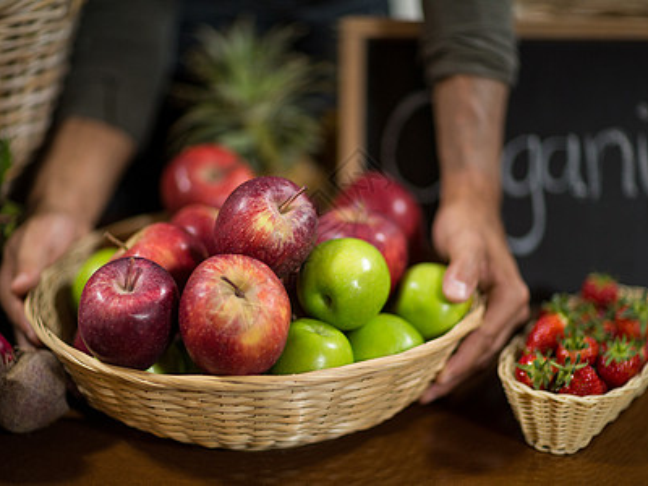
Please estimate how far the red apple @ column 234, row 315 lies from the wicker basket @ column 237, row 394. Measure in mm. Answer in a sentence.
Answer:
The real-world distance between the red apple @ column 234, row 315 and the wicker basket @ column 237, row 394 is approximately 54 millimeters.
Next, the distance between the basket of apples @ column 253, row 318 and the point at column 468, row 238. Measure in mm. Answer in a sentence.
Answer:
A string stretched from the basket of apples @ column 253, row 318 to the point at column 468, row 238 would measure 227 millimeters.
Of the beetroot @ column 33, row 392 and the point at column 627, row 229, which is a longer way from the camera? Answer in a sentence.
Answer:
Between the beetroot @ column 33, row 392 and the point at column 627, row 229, the more distant from the lens is the point at column 627, row 229.
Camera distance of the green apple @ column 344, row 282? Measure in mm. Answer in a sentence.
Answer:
The green apple @ column 344, row 282 has a depth from the camera of 721 millimeters.
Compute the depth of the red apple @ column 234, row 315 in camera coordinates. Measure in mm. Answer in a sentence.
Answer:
The estimated depth of the red apple @ column 234, row 315 from the camera is 660 millimeters.
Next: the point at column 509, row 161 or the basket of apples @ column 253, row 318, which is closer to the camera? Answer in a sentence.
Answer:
Of the two, the point at column 509, row 161 and the basket of apples @ column 253, row 318, the one nearest the camera is the basket of apples @ column 253, row 318.
